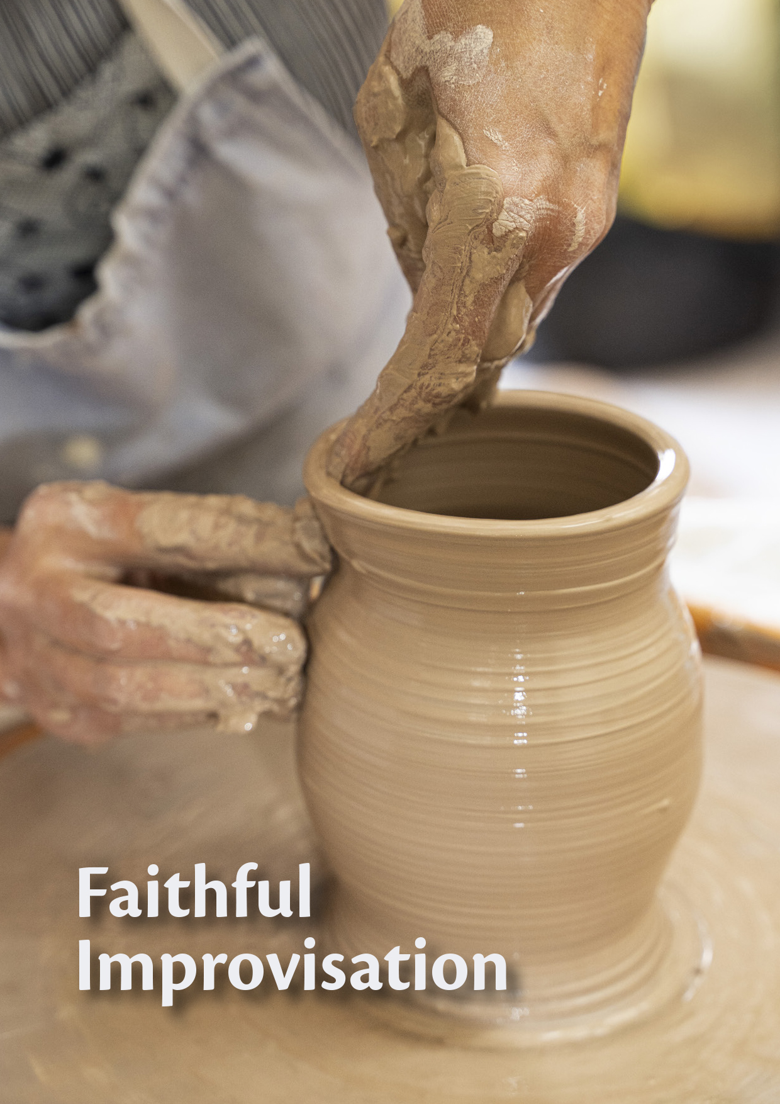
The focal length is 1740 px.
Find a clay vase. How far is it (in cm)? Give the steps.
Pixel: (511, 709)
Edges: (502, 395), (524, 1027)
Span in the image = √((524 − 502)² + (1027 − 395)²) = 632 px
Real span ≈ 19.4 cm
Depth = focal length × real span / span in the image = 1740 × 19.4 / 632 = 53.4 cm
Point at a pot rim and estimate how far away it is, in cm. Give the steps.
Pixel: (519, 529)
Edges: (313, 496), (687, 466)
Span in the image = √((687 − 313)² + (496 − 466)²) = 375 px
Real span ≈ 11.1 cm
Depth = focal length × real span / span in the image = 1740 × 11.1 / 375 = 51.5 cm
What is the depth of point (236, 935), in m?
0.587
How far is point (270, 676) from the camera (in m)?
0.564
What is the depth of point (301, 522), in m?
0.562
